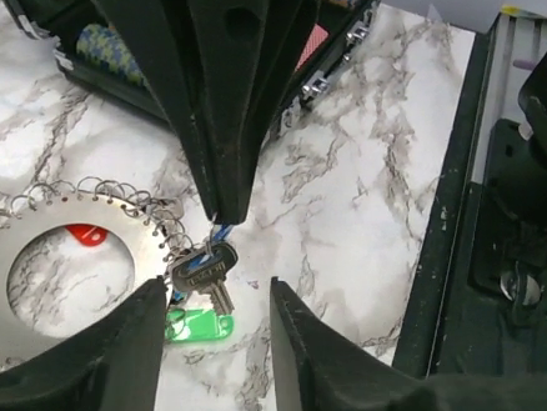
1. A list sorted from nearest to farthest from the camera puts the green key tag near column 186, row 325 before the bare silver key near column 200, row 272. Is that order wrong or correct?
wrong
2. Moving sideways, through which edge could the green key tag near column 186, row 325 leave the frame after the shorter trip: left or right?
left
3. To stretch a string straight from the camera to one object, which needs the shorter string, the bare silver key near column 200, row 272 or the green key tag near column 186, row 325?
the bare silver key
